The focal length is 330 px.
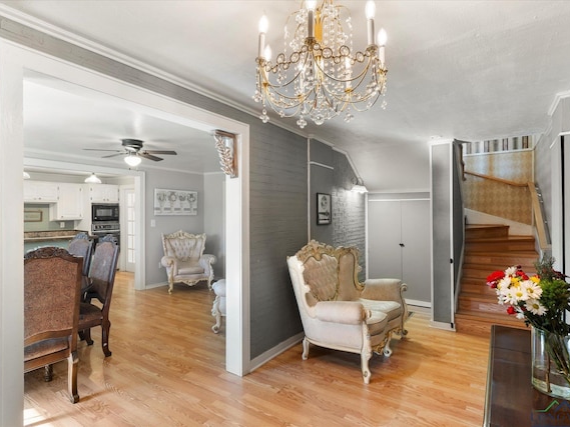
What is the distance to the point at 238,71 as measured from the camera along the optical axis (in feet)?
7.18

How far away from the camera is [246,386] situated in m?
2.68

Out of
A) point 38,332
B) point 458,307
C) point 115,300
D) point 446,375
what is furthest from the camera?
point 115,300

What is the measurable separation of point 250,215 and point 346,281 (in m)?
1.35

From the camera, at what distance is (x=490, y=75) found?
89.4 inches

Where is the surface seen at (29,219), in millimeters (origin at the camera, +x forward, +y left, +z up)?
(6817, 5325, -127)

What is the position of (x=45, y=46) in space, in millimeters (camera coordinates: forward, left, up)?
(1621, 1185, 827)

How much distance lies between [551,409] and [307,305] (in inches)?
81.1

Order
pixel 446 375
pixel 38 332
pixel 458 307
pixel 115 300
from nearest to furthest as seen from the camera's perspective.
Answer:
1. pixel 38 332
2. pixel 446 375
3. pixel 458 307
4. pixel 115 300

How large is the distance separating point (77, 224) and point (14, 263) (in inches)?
283

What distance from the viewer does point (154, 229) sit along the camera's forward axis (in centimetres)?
634

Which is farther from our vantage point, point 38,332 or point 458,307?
point 458,307

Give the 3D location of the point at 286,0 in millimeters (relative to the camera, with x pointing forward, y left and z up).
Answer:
(1448, -4, 929)

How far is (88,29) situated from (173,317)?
3686 millimetres

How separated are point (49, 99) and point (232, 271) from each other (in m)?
2.09

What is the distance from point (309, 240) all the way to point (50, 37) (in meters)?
2.94

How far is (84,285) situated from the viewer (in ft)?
11.2

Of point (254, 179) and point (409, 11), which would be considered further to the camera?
point (254, 179)

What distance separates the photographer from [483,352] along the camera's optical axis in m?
3.42

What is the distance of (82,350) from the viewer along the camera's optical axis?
3408mm

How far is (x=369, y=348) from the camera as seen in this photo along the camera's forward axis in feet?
9.17

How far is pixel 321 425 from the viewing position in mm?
2184

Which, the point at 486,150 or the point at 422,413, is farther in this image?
the point at 486,150
